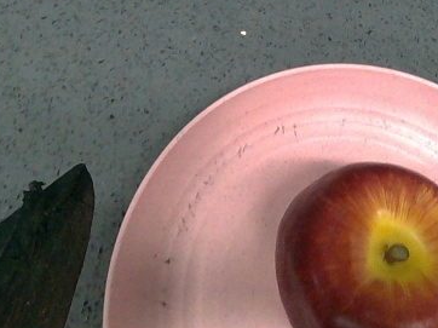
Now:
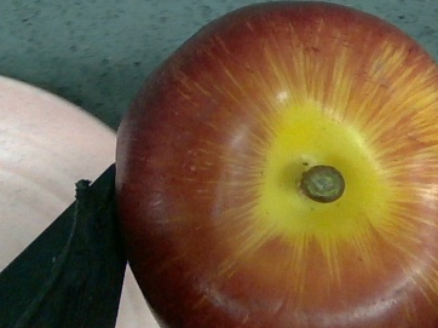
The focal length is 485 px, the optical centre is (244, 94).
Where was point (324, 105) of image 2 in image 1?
moved
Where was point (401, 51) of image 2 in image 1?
moved
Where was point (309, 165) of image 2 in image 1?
moved
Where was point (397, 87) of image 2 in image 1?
moved
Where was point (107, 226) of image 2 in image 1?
on the gripper
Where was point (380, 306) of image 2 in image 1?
moved
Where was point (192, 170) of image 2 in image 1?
moved
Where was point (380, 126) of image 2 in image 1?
moved
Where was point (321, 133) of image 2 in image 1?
moved
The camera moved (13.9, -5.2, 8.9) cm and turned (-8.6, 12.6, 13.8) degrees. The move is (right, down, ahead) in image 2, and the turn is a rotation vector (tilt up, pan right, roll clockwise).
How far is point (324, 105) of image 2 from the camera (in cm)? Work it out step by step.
In image 1: it moved, so can't triangulate
Depth by eye ≈ 7.8 cm
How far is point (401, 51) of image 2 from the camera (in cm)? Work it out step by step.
In image 1: it moved, so can't triangulate
Depth by eye ≈ 8.3 cm
